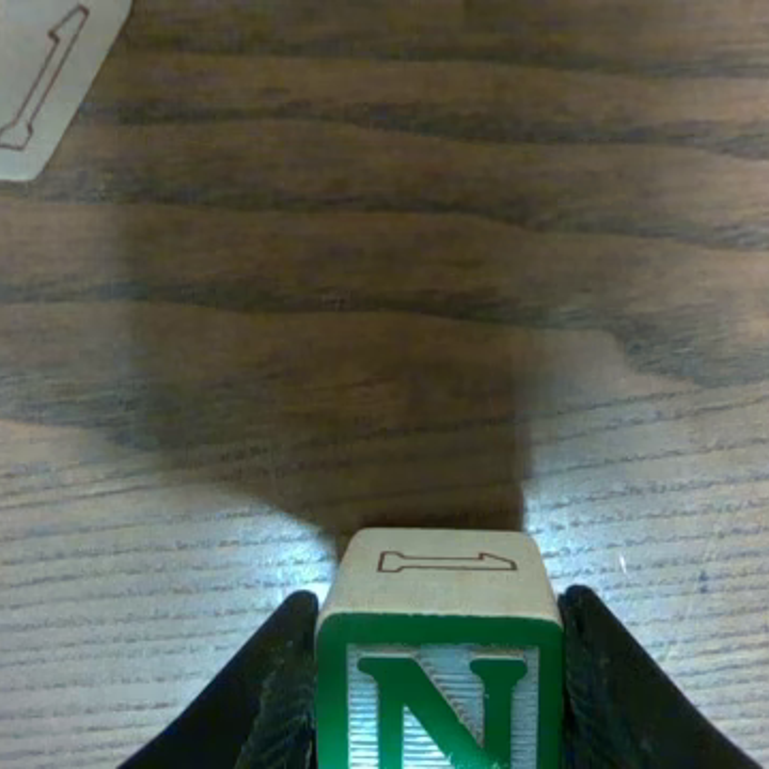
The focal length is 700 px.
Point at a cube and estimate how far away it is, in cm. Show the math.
Location: (436, 626)
Edge pixels: (317, 649), (560, 649)
Size in the image = 560 - 317 = 243 px
True size ≈ 2.7 cm
Distance = focal length · true size / size in the image = 700 · 2.7 / 243 = 7.8 cm
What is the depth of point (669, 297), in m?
0.11
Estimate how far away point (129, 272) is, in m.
0.10
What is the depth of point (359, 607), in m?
0.08
